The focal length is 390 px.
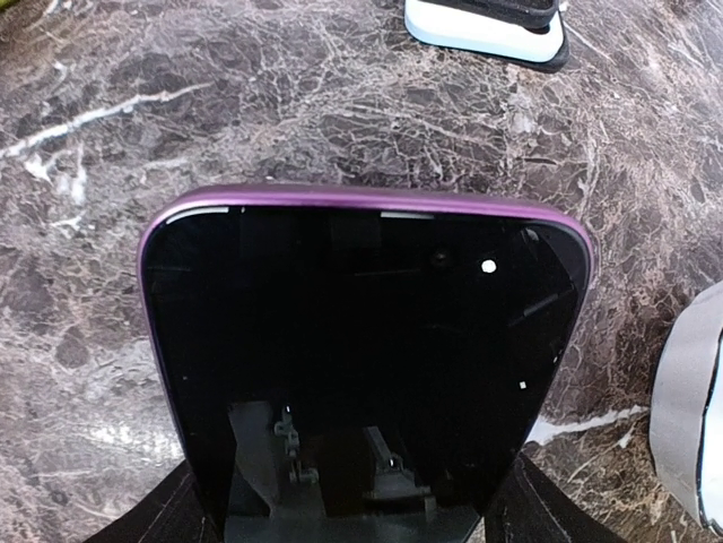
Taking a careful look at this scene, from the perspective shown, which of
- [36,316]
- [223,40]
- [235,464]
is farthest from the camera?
[223,40]

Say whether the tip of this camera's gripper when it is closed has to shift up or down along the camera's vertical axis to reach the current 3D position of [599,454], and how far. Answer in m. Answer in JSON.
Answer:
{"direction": "down", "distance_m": 0.031}

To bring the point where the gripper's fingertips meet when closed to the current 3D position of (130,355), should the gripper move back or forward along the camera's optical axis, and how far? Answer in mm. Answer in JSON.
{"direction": "forward", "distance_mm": 32}

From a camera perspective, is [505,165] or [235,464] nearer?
[235,464]

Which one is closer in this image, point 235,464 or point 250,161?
point 235,464

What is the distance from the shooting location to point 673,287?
0.507ft

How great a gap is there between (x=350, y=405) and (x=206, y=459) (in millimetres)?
32

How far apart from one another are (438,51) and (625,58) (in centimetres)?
13.4

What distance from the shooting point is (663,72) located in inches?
6.94

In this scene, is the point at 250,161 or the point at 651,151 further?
the point at 651,151

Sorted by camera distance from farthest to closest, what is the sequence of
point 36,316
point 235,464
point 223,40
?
point 223,40 → point 36,316 → point 235,464

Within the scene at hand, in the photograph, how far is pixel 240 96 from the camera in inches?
5.57

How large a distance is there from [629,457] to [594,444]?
29 millimetres

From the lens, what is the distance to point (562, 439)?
0.14 meters

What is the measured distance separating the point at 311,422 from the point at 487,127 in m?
0.14

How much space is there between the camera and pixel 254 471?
0.07 meters

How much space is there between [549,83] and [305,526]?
20.6 cm

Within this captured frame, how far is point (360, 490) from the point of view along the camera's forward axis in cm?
7.2

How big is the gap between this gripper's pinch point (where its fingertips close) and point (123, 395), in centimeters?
9.1

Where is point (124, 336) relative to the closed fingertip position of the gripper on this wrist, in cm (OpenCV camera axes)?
(-8.4, -2.8, 3.2)

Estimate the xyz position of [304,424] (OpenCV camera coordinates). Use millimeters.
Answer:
(-8, 26, 62)

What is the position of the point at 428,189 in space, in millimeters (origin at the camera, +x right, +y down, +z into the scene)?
(30, -32, 145)

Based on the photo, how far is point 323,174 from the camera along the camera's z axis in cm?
14.1

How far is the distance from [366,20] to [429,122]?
60mm

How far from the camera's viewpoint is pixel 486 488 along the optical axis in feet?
0.25

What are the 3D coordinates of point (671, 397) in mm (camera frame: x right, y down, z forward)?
(147, 57, 129)

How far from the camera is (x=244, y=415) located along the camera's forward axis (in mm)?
61
